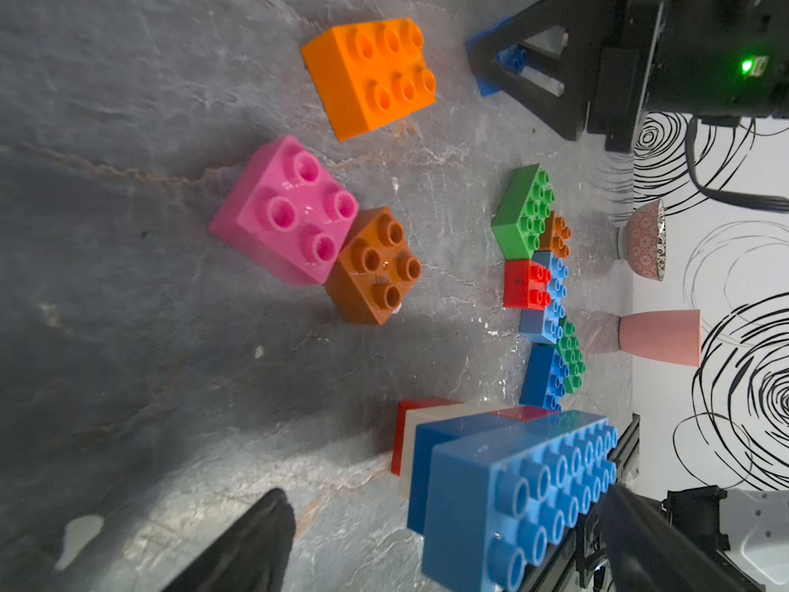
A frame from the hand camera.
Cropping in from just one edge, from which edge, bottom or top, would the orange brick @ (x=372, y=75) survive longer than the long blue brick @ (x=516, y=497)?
bottom

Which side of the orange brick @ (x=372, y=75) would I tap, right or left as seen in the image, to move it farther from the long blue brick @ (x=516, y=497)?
right

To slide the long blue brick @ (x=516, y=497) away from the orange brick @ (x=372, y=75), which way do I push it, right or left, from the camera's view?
right

